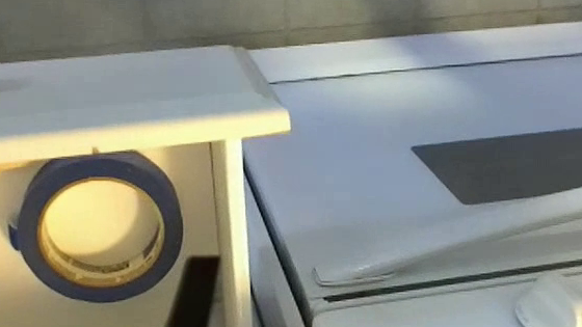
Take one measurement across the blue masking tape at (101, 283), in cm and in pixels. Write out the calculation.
Physical span: about 11.0 cm
Edge pixels: (11, 237), (182, 220)
Span in the image = sqrt((182 - 11)^2 + (237 - 220)^2) = 172 px
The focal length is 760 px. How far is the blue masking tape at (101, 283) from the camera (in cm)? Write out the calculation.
Distance = focal length * physical span / span in the image = 760 * 11.0 / 172 = 48.6 cm
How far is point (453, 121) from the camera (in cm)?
86.6
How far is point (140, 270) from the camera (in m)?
0.53
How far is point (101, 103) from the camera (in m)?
0.40
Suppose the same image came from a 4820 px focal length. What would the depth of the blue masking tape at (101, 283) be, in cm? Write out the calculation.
Distance = focal length * physical span / span in the image = 4820 * 11.0 / 172 = 308.3 cm
